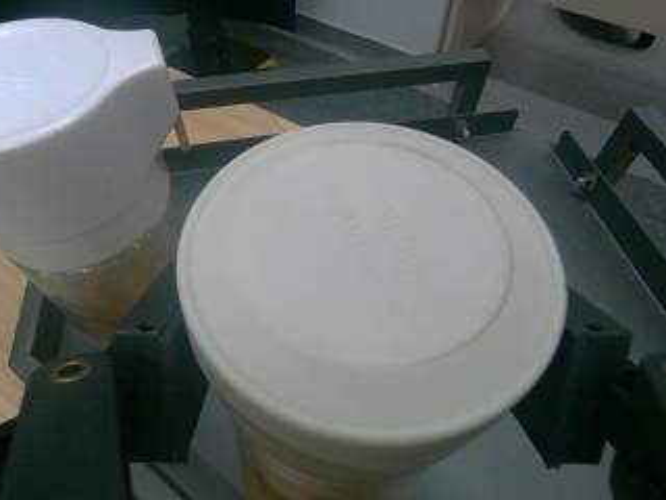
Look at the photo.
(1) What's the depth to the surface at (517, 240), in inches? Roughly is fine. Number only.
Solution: 3
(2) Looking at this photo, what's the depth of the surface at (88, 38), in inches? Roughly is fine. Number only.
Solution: 4
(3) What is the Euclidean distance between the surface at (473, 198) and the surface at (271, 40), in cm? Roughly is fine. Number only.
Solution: 182
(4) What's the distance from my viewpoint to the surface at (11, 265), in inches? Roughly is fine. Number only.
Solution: 13
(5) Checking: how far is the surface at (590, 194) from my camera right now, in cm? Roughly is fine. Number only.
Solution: 23
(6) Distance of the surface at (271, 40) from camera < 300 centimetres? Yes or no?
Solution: Yes
